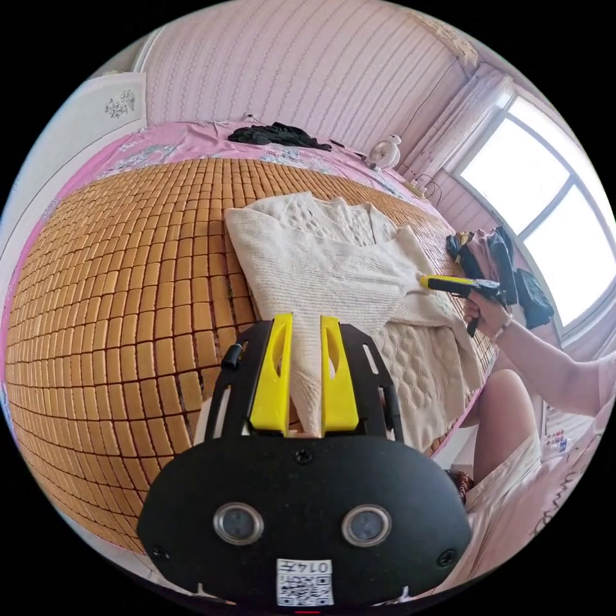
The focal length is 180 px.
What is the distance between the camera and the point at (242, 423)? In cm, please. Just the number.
6
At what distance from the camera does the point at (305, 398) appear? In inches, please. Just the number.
8
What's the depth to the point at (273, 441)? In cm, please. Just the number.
5
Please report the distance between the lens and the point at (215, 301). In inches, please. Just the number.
10
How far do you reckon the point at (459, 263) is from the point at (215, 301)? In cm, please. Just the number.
108
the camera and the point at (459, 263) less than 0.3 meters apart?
No
